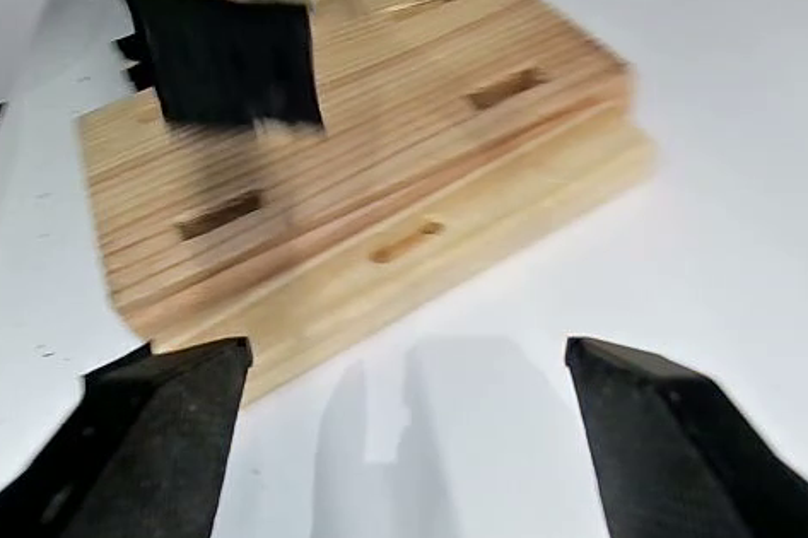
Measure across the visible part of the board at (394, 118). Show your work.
Real size ≈ 23.2 cm
Opposite edges: (108, 281), (567, 20)
Apparent size = √((567 - 108)² + (281 - 20)²) = 528 px
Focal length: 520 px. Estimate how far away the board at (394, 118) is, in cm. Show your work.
Distance = focal length · real size / apparent size = 520 · 23.2 / 528 = 22.8 cm
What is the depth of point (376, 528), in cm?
16.6
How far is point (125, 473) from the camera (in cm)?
6.3
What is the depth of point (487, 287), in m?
0.209
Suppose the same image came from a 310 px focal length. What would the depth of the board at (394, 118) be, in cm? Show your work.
Distance = focal length · real size / apparent size = 310 · 23.2 / 528 = 13.6 cm
